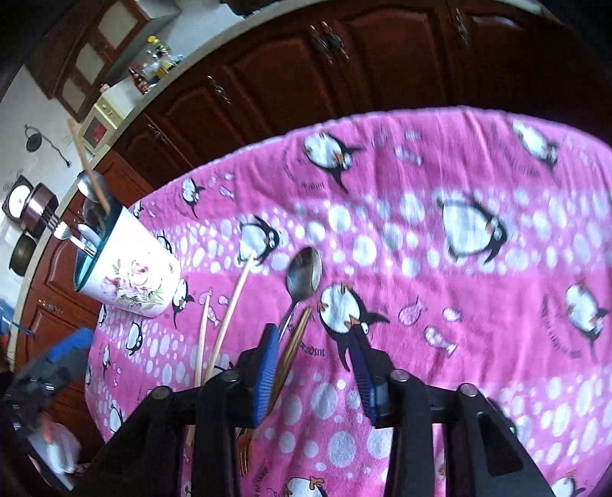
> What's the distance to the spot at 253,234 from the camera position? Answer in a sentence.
In this image, the depth of the spot at 253,234 is roughly 9.1 inches.
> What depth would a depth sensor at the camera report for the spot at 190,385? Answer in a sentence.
The z-distance from the camera to the spot at 190,385 is 7.2 inches.
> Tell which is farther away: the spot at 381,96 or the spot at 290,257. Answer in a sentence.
Comparing the spot at 290,257 and the spot at 381,96, the more distant object is the spot at 381,96.
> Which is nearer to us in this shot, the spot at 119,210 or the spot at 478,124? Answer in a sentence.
From the camera's viewpoint, the closer of the spot at 119,210 and the spot at 478,124 is the spot at 478,124.
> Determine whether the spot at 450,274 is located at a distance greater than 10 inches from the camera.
nope
